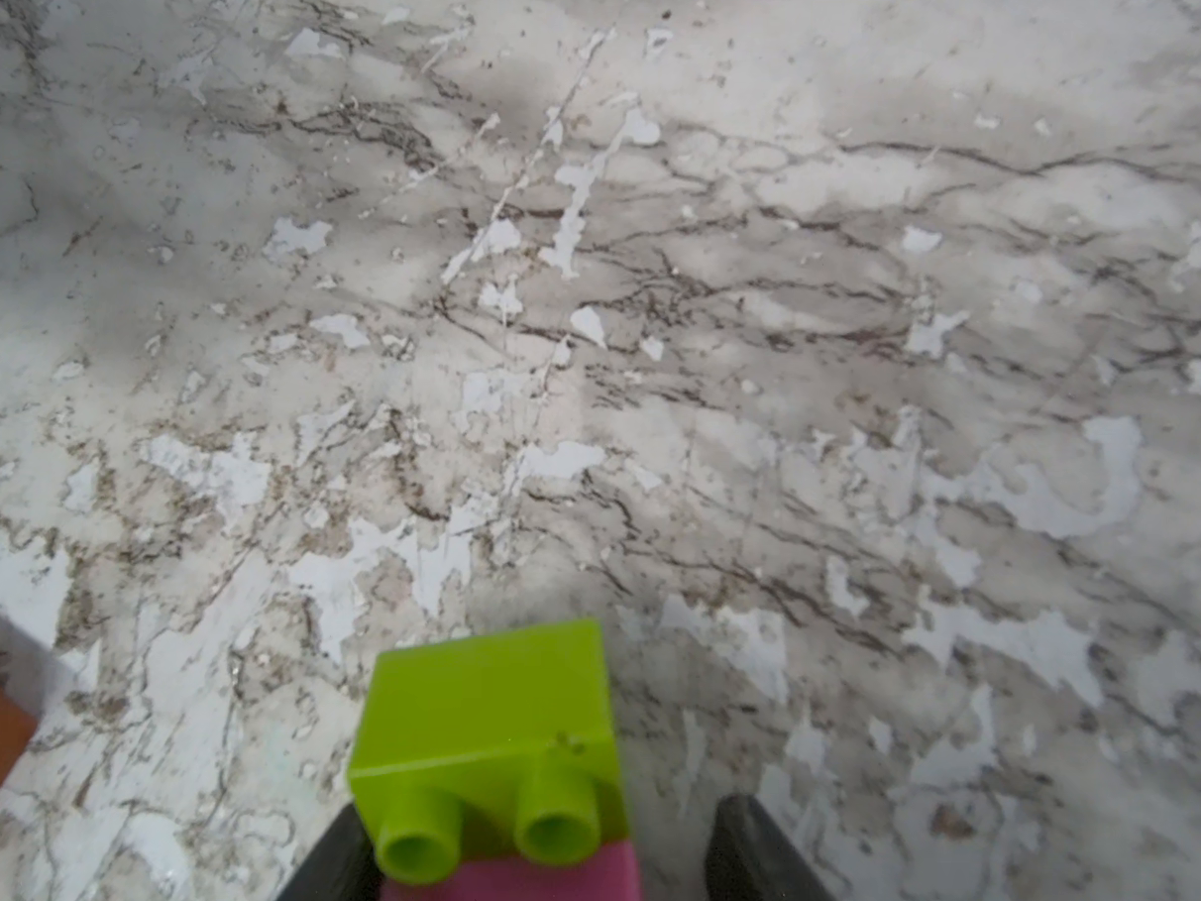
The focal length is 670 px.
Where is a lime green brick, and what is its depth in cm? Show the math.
Pixel: (482, 772)
Edge pixels: (347, 775), (613, 737)
Span in the image = √((613 − 347)² + (775 − 737)²) = 269 px
Physical span ≈ 3.3 cm
Distance from the camera = focal length × physical span ÷ span in the image = 670 × 3.3 ÷ 269 = 8.2 cm
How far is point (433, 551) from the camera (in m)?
0.12
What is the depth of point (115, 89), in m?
0.18
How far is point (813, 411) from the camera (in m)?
0.12
